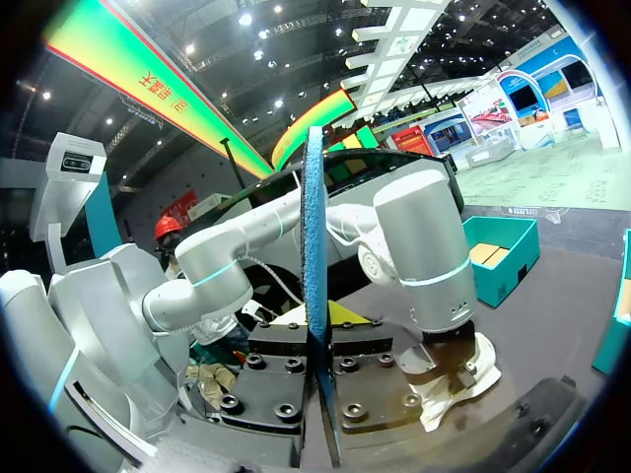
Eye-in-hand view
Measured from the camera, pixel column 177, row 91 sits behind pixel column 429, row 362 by 3.5 meters.
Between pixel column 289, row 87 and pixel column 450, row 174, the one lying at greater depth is pixel column 289, row 87.
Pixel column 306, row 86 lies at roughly 5.8 meters from the camera.
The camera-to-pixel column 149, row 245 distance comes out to 5.6 meters.
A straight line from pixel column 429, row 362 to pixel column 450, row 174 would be 3.3 meters long.
